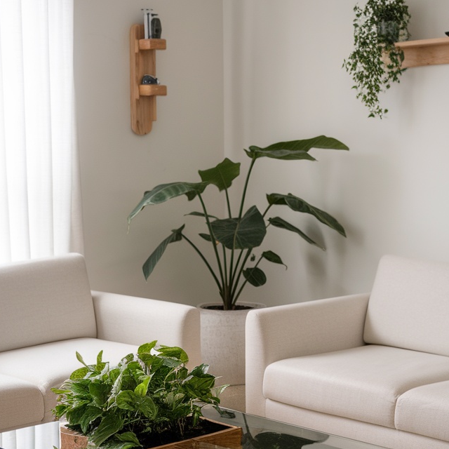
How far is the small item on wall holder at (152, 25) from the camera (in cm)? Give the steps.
Edges: (151, 8), (152, 39)
Real size ≈ 16.0 cm
Size in pixels = √((152 - 151)² + (39 - 8)²) = 31 px
Focal length ≈ 910 px
Distance from the camera = focal length · real size / size in pixels = 910 · 16.0 / 31 = 469.7 cm
